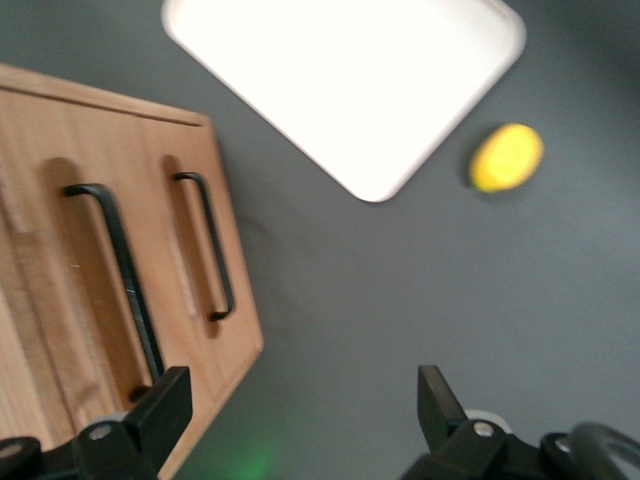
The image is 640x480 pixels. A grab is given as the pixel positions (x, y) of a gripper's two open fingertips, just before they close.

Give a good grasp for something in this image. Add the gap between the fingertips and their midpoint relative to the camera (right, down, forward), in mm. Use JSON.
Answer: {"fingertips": [[476, 142], [525, 177]], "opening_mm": 71, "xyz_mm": [209, -95, 453]}

